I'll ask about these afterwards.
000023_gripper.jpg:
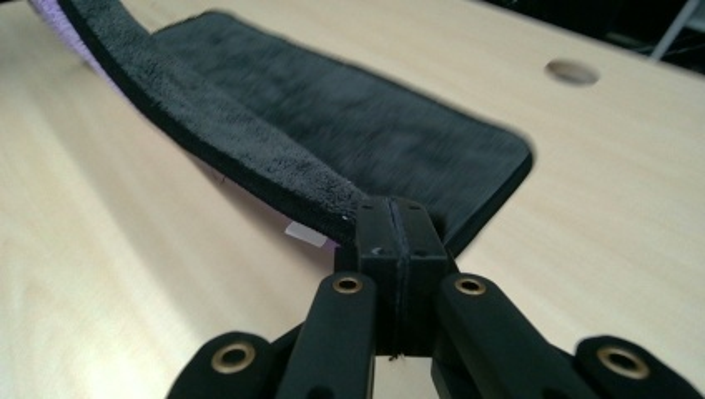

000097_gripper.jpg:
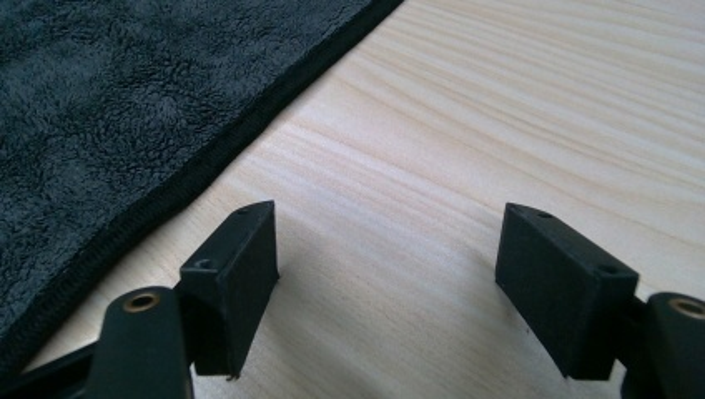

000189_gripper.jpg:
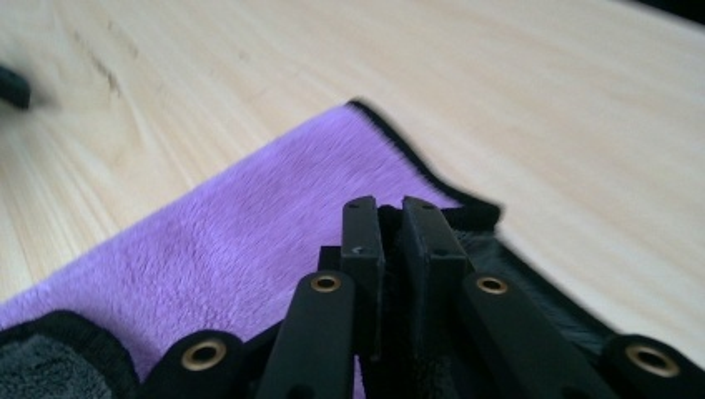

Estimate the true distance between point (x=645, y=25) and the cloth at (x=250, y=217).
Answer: 0.310 metres
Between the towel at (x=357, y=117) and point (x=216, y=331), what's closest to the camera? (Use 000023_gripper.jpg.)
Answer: Point (x=216, y=331)
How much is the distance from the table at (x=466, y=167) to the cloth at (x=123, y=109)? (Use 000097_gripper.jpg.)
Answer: 0.131 metres
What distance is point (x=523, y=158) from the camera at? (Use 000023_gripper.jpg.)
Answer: 0.270 metres
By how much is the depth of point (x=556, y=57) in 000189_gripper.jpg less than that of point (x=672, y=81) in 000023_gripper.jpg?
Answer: 0.108 metres
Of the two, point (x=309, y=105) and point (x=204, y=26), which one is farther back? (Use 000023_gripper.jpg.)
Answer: Point (x=204, y=26)
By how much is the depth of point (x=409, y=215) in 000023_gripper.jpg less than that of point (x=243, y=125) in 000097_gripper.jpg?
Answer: 0.033 metres
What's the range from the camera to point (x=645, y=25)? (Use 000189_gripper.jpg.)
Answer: 0.262 metres
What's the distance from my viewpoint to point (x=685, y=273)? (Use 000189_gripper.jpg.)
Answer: 0.151 metres
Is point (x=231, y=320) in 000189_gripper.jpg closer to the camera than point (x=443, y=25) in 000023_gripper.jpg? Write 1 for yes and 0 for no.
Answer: 1
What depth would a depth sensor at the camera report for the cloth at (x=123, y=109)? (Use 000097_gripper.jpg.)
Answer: 0.139 metres
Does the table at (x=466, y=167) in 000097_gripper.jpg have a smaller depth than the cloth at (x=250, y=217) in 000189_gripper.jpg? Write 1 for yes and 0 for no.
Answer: 1
